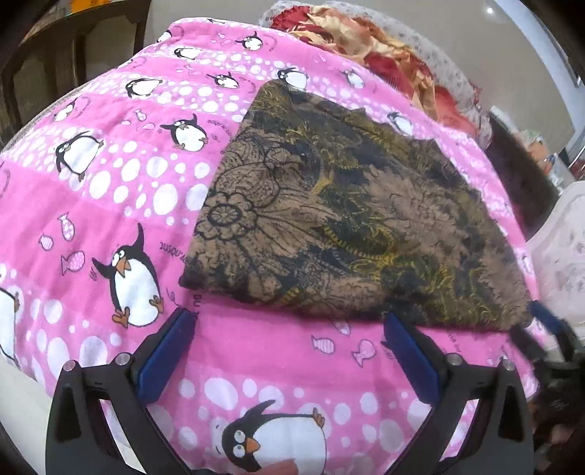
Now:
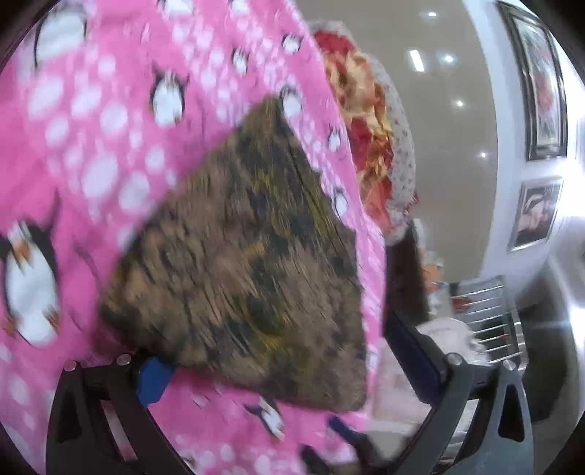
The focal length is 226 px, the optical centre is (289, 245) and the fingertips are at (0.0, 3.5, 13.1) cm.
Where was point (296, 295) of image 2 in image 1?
[393, 210]
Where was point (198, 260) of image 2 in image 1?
[244, 210]
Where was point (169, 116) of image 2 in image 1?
[197, 142]
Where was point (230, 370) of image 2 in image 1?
[324, 294]
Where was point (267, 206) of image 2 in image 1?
[316, 150]
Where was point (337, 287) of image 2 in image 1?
[446, 196]
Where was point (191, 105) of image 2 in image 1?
[209, 127]
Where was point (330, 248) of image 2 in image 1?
[417, 164]
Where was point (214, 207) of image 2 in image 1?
[250, 169]
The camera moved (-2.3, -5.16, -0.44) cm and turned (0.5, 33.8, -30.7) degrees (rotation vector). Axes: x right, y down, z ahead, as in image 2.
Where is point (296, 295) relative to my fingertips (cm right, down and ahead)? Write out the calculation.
In image 1: (393, 210)
Lens distortion: small
Without the rotation = (393, 210) rotated by (-0.5, -33.8, 30.7) degrees = (261, 234)
Shift in y = 234 - 295 = -61 px
Pixels from centre = 234 - 245 = -11 px
Depth = (focal length * move down - pixels from centre * move ahead) / shift = (226 * (-5.16) - (-11) * (-0.44)) / (-61) = (-1166.16 - 4.84) / (-61) = -1171 / (-61) = 19.2 cm
Right of the camera ≈ 0.6 cm
Down from the camera ≈ 4.4 cm
Offset = (right, down, depth) - fingertips = (0.6, 4.4, 19.2) - (0.0, 3.5, 13.1) = (0.6, 0.9, 6.1) cm
If I closed now, would that point be between the fingertips? no
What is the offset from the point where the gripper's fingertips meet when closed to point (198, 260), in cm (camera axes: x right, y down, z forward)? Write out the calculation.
In image 1: (244, 210)
Lens distortion: small
Without the rotation = (244, 210) rotated by (-0.5, -33.8, 30.7) degrees = (110, 134)
Shift in y = 134 - 260 = -126 px
Pixels from centre = 134 - 245 = -111 px
Depth = (focal length * move down - pixels from centre * move ahead) / shift = (226 * (-5.16) - (-111) * (-0.44)) / (-126) = (-1166.16 - 48.84) / (-126) = -1215 / (-126) = 9.6 cm
Right of the camera ≈ -4.1 cm
Down from the camera ≈ 0.7 cm
Offset = (right, down, depth) - fingertips = (-4.1, 0.7, 9.6) - (0.0, 3.5, 13.1) = (-4.1, -2.8, -3.5) cm
If I closed now, would that point be between the fingertips? no
